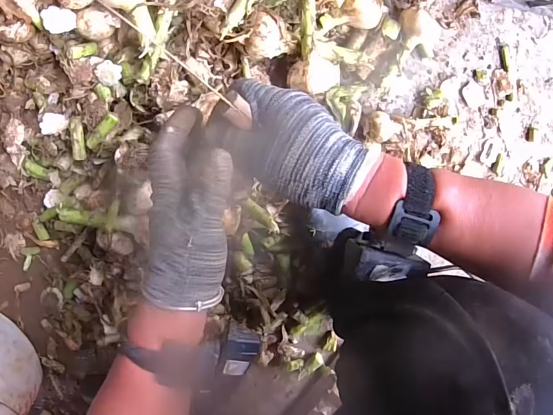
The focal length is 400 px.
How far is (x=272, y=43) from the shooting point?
41.4 centimetres

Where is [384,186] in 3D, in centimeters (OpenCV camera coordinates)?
(7.6, -1.6, 27.2)

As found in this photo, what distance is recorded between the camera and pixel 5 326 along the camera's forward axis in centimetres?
51.4

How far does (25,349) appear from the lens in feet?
1.725

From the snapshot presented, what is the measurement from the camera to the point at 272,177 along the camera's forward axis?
0.285 metres

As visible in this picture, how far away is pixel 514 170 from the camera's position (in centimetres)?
56.4

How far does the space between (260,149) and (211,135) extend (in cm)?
4.6

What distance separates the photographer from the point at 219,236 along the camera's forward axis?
0.905ft

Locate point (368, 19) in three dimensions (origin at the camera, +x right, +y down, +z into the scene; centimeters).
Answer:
(11.6, -23.0, 43.7)

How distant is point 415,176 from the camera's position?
272 millimetres

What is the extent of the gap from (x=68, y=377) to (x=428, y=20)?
78.0 centimetres

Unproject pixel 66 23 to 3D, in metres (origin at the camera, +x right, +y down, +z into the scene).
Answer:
(-0.213, -0.202, 0.345)

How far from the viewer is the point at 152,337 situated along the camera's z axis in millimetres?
267

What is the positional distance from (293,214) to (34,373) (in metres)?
0.500

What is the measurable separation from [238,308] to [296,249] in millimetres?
115

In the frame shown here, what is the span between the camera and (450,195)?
26.4 cm

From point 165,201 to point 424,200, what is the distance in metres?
0.185
